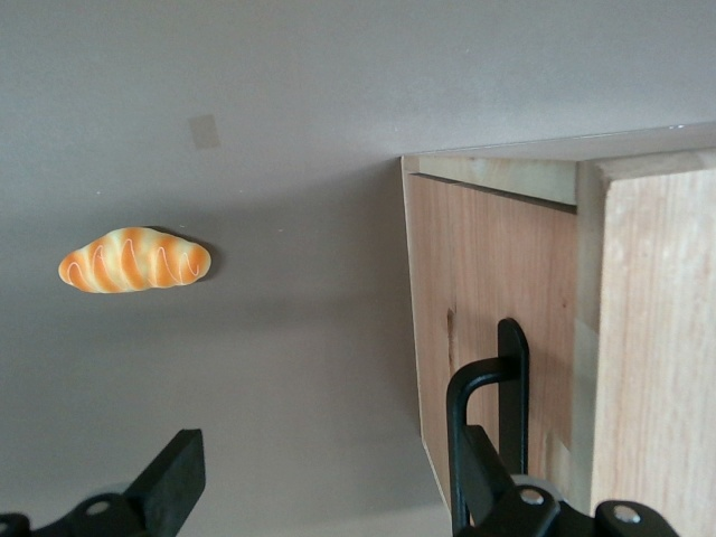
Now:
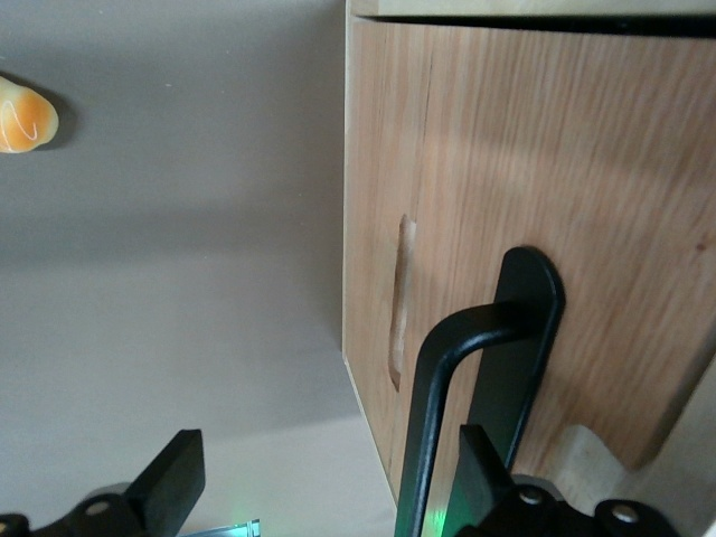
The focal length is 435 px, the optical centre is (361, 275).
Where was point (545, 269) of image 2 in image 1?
[514, 330]
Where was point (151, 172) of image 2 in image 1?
[267, 291]
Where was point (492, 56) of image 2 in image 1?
[478, 205]
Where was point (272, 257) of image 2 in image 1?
[356, 352]
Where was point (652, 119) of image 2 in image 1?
[538, 242]
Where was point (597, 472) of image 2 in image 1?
[560, 461]
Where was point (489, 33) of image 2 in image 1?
[474, 192]
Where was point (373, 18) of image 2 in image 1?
[417, 174]
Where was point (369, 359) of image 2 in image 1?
[440, 435]
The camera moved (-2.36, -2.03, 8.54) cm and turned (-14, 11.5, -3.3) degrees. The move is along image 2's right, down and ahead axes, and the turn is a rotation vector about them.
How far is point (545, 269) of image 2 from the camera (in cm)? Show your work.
In image 1: (514, 330)
Lens distortion: small
Corrected for the turn = (514, 330) rotated by (14, -11.5, 3.3) degrees = (420, 229)
Parallax in x = 420 − 545 = -125 px
Pixels from centre = 420 − 361 = 59 px
Depth = (focal length × move right − pixels from centre × move ahead) ÷ parallax = (435 × (-2.36) − 59 × 8.54) ÷ (-125) = (-1026.6 − 503.86) ÷ (-125) = -1530.46 ÷ (-125) = 12.2 cm
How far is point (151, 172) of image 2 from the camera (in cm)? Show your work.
In image 1: (267, 291)
Lens distortion: small
Corrected for the turn = (267, 291) rotated by (14, -11.5, 3.3) degrees = (169, 172)
Parallax in x = 169 − 151 = 18 px
Pixels from centre = 169 − 361 = -192 px
Depth = (focal length × move right − pixels from centre × move ahead) ÷ parallax = (435 × (-2.36) − (-192) × 8.54) ÷ 18 = (-1026.6 − (-1639.68)) ÷ 18 = 613.08 ÷ 18 = 34.1 cm
